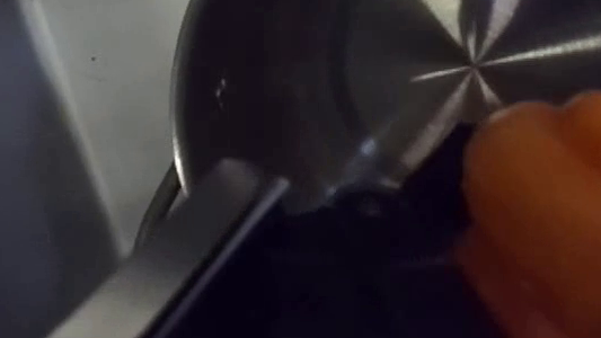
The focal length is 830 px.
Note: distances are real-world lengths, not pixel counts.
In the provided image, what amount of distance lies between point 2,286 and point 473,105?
137mm

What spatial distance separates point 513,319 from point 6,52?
19.4 centimetres

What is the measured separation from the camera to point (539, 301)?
9.9 cm

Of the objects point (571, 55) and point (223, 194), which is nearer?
point (223, 194)

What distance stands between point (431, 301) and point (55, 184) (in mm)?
182

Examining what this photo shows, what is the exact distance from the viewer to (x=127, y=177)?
0.874 feet

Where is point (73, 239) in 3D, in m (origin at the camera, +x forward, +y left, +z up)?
(0.262, 0.069, -0.021)

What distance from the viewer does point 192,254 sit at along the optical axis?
0.109 meters

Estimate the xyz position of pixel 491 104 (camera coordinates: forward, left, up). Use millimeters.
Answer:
(179, -42, 14)

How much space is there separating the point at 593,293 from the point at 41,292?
179mm

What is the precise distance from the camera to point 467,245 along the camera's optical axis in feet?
0.384

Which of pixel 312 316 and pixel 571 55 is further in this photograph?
pixel 571 55

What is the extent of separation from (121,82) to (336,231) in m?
0.153

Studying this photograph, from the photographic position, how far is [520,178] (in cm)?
11.7

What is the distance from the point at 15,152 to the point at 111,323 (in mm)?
160

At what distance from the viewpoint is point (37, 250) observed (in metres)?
0.248

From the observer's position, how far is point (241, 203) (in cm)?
11.7

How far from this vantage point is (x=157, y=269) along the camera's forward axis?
107 mm

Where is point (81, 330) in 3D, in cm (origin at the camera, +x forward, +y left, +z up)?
(9.8, 2.4, -1.8)

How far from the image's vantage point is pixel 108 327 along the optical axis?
0.321ft
